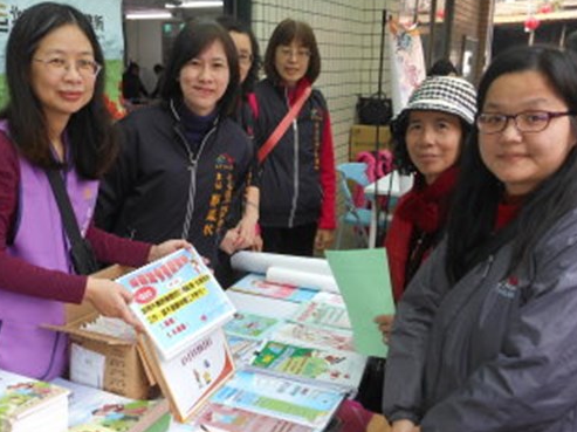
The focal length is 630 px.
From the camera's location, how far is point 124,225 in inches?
81.7

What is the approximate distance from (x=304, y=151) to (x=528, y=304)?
79.3 inches

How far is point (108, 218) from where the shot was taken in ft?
6.81

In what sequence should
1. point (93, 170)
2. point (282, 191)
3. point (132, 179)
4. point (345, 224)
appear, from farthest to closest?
point (345, 224) > point (282, 191) > point (132, 179) > point (93, 170)

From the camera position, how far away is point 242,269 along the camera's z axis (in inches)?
104

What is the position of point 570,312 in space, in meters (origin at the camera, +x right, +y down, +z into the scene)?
(0.47, 0.16, 1.13)

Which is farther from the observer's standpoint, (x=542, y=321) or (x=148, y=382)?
(x=148, y=382)

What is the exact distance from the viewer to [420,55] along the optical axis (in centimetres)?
529

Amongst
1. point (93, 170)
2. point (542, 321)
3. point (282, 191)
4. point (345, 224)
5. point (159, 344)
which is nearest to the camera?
point (542, 321)

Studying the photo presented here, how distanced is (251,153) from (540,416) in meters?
1.44

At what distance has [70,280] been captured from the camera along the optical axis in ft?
4.46

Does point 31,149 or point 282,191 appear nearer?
point 31,149

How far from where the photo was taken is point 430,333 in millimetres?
1411

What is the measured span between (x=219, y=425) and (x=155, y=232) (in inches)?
31.2

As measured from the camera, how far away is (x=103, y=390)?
1.47 meters

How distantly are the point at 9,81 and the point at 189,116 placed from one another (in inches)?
28.9

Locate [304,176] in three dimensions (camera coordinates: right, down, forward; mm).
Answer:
(75, -193, 3101)

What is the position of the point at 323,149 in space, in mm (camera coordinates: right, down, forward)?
(169, -332, 3190)

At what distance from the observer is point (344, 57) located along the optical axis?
6368mm

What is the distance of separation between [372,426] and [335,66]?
179 inches

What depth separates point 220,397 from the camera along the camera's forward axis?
1578 mm

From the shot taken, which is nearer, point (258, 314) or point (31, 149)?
point (31, 149)

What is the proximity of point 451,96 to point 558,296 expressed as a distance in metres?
0.71
